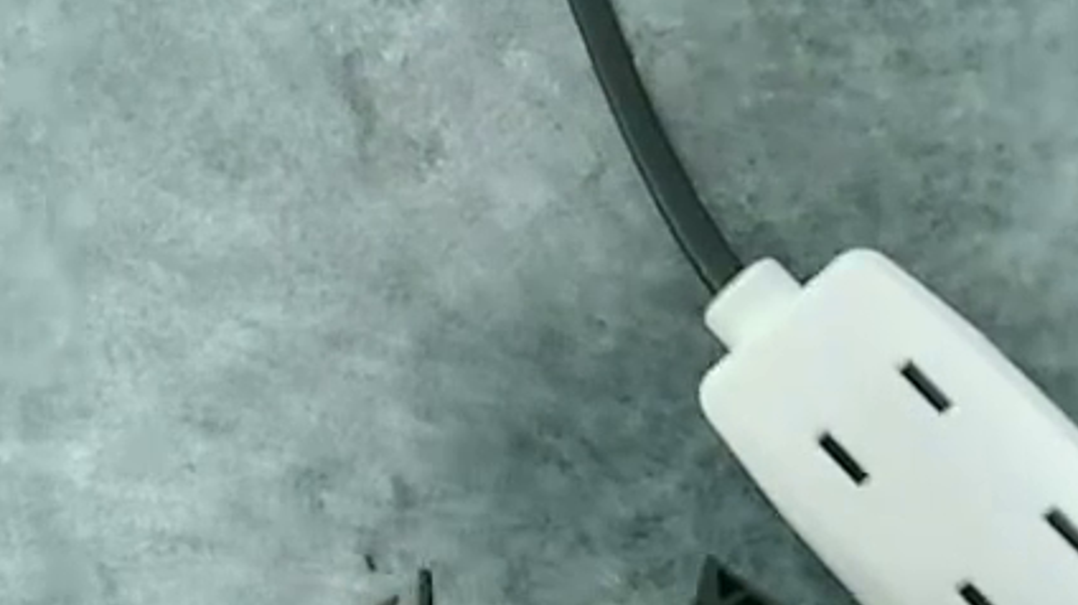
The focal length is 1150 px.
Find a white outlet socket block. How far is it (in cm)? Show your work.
Pixel: (926, 471)
Opposite edges: (820, 558), (1013, 365)
Apparent span = sqrt((1013 - 820)^2 + (558 - 365)^2) = 273 px
Real span ≈ 2.9 cm
Distance from the camera = focal length * real span / apparent span = 1150 * 2.9 / 273 = 12.2 cm
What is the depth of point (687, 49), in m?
0.15
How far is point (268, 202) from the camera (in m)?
0.16
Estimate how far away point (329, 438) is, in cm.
16.0
